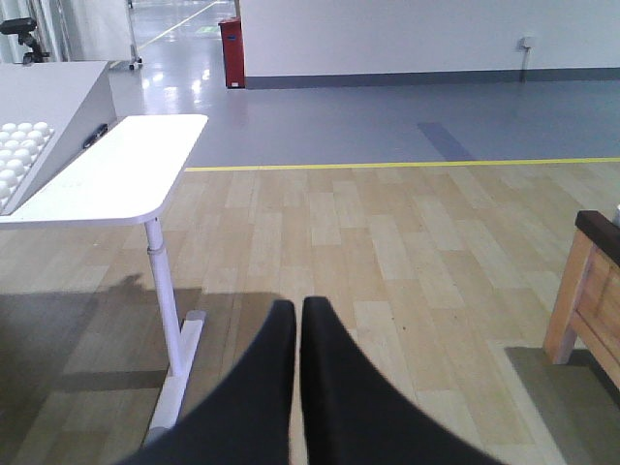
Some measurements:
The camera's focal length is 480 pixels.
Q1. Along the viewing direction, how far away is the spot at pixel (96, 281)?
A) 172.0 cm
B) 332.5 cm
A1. A

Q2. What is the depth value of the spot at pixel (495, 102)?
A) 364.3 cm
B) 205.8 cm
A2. A

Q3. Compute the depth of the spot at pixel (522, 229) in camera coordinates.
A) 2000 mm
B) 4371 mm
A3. A

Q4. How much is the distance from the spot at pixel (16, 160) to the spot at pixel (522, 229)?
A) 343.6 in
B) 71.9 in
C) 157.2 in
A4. B

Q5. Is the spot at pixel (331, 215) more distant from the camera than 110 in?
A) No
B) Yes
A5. A

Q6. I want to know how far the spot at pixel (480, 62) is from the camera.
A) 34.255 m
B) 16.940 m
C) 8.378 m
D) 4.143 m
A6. D

